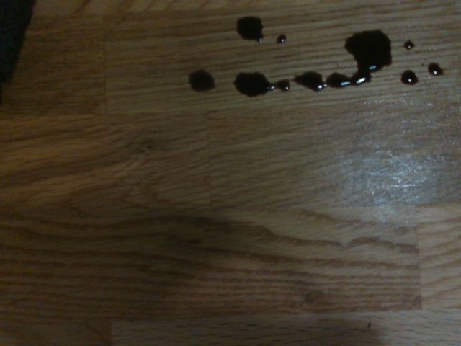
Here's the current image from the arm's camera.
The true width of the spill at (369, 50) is 0.019 m.
